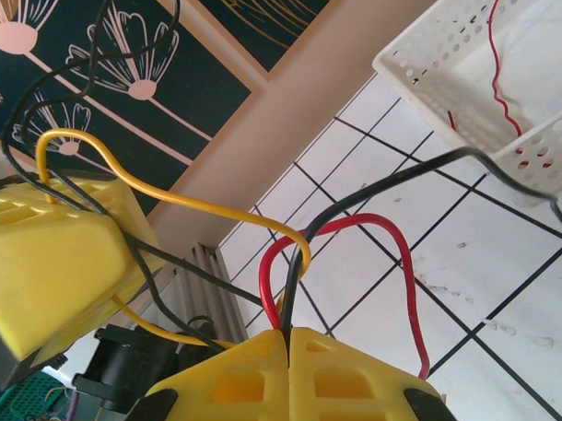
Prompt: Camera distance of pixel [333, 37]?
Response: Around 628 mm.

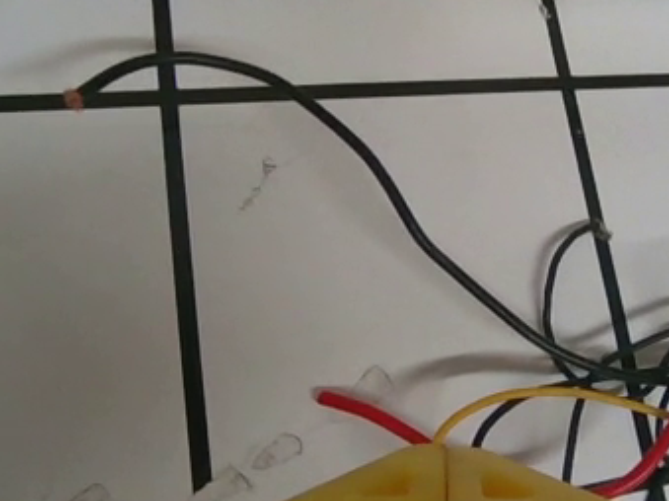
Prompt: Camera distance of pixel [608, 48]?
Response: Around 201 mm.

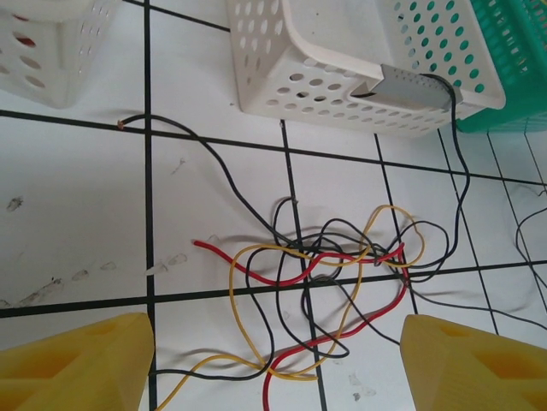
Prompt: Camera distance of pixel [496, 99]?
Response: Around 261 mm.

